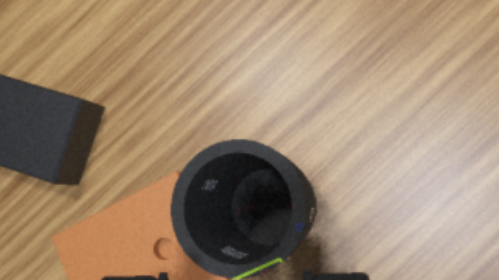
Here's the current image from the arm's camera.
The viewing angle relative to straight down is 13°.
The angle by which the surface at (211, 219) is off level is 88°.
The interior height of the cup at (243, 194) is 6.3 centimeters.
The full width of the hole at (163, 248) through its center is 1.0 centimeters.
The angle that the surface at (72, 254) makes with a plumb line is 90°.
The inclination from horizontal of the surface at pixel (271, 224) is 0°.
